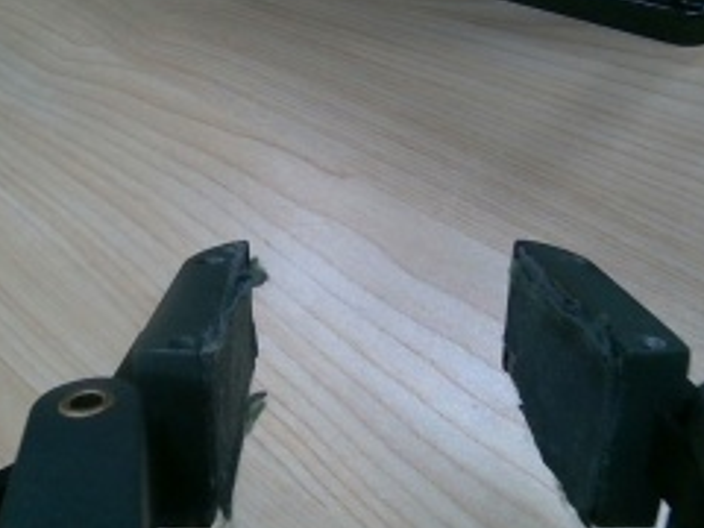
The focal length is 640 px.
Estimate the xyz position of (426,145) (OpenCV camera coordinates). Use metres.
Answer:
(0.025, -0.039, 0.213)

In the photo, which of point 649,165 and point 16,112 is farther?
point 16,112

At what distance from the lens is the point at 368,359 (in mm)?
181

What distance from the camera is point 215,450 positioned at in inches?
2.86

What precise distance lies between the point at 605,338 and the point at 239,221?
15.9cm

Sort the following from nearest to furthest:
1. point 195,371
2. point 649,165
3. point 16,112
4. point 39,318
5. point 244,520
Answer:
1. point 195,371
2. point 244,520
3. point 649,165
4. point 39,318
5. point 16,112

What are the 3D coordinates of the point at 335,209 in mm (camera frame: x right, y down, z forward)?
(-5, -18, 209)

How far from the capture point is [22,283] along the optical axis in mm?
229

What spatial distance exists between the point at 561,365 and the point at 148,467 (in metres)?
0.053

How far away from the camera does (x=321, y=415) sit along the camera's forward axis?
0.581ft

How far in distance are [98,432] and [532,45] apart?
0.669 ft

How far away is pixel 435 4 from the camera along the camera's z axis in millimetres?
244

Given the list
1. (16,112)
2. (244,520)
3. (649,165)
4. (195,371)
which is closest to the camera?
(195,371)

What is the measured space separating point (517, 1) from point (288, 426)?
0.557ft

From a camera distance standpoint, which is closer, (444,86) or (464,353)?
(464,353)

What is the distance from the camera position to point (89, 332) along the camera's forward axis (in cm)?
21.1

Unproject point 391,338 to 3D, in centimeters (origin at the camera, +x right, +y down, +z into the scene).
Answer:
(1.1, 2.1, 18.3)

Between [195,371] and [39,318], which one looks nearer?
[195,371]

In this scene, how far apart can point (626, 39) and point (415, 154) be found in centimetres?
8.0

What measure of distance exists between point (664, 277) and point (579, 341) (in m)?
0.108

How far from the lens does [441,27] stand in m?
0.237

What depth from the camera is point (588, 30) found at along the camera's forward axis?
218 millimetres

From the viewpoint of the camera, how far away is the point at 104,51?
28.4 centimetres
